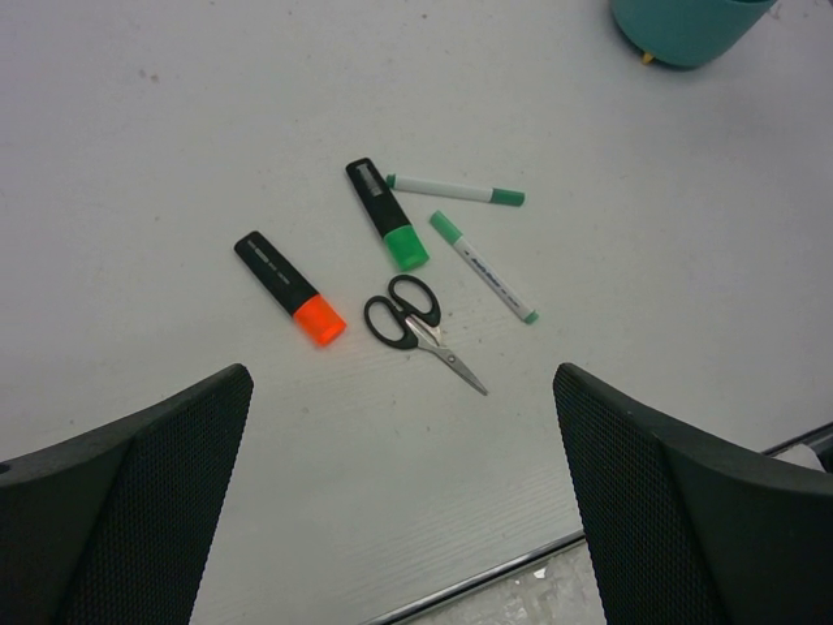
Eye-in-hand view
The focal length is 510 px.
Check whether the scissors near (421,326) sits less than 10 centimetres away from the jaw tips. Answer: no
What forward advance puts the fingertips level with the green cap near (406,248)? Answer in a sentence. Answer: Counting only the direction the gripper points, the green cap near (406,248) is ahead of the jaw tips by 22.9 centimetres.
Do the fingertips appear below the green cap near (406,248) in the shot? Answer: Yes.
